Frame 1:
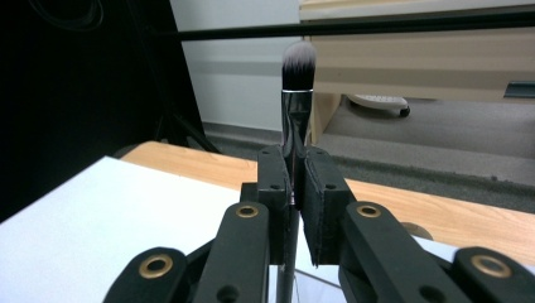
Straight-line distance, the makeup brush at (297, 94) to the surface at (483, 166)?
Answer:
The distance separating the makeup brush at (297, 94) and the surface at (483, 166) is roughly 5.0 ft.
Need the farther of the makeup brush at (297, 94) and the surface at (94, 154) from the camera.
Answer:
Of the makeup brush at (297, 94) and the surface at (94, 154), the more distant from the viewpoint is the surface at (94, 154).
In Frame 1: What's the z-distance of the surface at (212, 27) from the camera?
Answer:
The surface at (212, 27) lies at roughly 4.5 ft from the camera.
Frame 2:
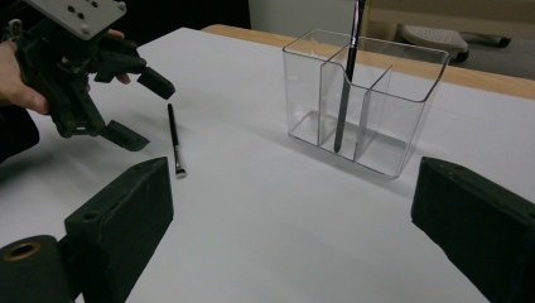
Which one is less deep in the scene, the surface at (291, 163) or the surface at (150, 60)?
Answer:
In this photo, of the surface at (291, 163) and the surface at (150, 60), the one closer to the camera is the surface at (291, 163).
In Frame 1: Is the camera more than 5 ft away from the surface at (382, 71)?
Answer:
nope
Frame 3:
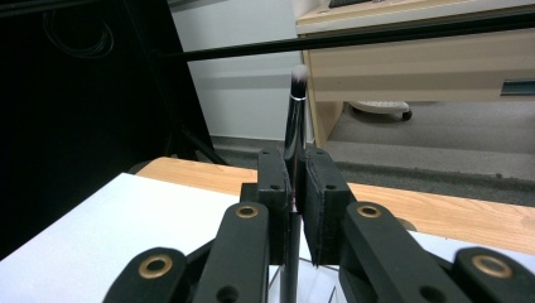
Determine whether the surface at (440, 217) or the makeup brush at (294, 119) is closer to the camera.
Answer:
Of the surface at (440, 217) and the makeup brush at (294, 119), the lower depth value goes to the makeup brush at (294, 119).
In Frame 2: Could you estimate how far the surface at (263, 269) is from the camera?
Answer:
The surface at (263, 269) appears at a camera distance of 0.7 ft.
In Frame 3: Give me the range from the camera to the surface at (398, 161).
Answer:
The estimated depth of the surface at (398, 161) from the camera is 4.6 ft.
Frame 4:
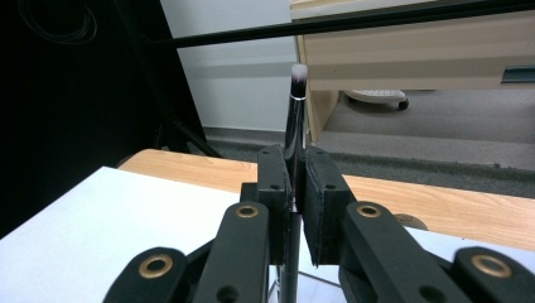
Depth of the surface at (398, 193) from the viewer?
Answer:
The camera is separated from the surface at (398, 193) by 1.2 ft.
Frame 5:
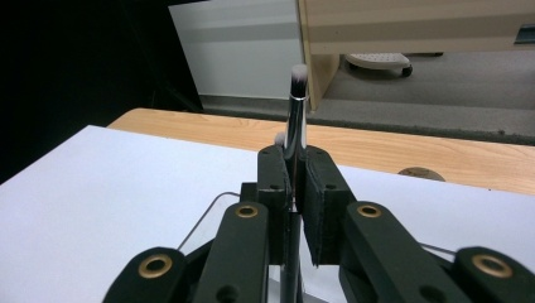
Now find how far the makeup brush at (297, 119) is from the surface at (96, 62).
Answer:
The direct distance between the surface at (96, 62) and the makeup brush at (297, 119) works out to 4.8 ft.
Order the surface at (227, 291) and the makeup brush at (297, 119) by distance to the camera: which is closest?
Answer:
Between the surface at (227, 291) and the makeup brush at (297, 119), the one that comes first in depth is the surface at (227, 291).
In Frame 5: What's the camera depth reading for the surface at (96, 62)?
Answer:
The camera sees the surface at (96, 62) at a depth of 4.1 ft.
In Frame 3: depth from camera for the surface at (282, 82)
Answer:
The camera sees the surface at (282, 82) at a depth of 4.7 ft.
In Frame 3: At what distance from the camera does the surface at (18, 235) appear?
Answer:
The range from the camera to the surface at (18, 235) is 3.5 ft.
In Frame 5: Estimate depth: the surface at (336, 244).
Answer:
As far as I can tell, the surface at (336, 244) is 0.3 ft from the camera.
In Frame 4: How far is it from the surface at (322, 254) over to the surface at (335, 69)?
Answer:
The vector from the surface at (322, 254) to the surface at (335, 69) has a length of 4.3 ft.
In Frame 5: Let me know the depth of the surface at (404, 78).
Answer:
The distance from the camera to the surface at (404, 78) is 5.2 ft.
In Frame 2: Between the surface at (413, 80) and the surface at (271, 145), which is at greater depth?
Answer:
Between the surface at (271, 145) and the surface at (413, 80), the one that lies farther from the camera is the surface at (271, 145).
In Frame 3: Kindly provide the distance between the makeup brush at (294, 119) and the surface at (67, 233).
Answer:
A string stretched from the makeup brush at (294, 119) to the surface at (67, 233) would measure 1.7 ft.
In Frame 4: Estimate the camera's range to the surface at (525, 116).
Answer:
The scene depth at the surface at (525, 116) is 4.6 ft.
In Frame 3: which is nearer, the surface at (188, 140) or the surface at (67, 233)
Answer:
Between the surface at (188, 140) and the surface at (67, 233), the one closer to the camera is the surface at (67, 233).
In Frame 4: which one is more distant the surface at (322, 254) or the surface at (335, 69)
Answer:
Comparing the surface at (335, 69) and the surface at (322, 254), the more distant object is the surface at (335, 69).
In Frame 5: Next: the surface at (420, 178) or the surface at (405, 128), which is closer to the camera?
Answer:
The nearer to the camera, of the surface at (420, 178) and the surface at (405, 128), is the surface at (420, 178).
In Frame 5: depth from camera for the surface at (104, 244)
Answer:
From the lens, the surface at (104, 244) is about 0.9 ft away.
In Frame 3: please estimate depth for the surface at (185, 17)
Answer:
Looking through the camera, the surface at (185, 17) is about 4.7 ft away.
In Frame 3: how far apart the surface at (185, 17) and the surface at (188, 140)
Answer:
The estimated distance from the surface at (188, 140) to the surface at (185, 17) is 2.2 ft.
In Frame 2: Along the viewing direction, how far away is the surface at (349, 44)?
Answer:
The camera sees the surface at (349, 44) at a depth of 0.8 ft.
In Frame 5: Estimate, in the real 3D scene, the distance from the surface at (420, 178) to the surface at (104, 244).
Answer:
A string stretched from the surface at (420, 178) to the surface at (104, 244) would measure 1.1 ft.
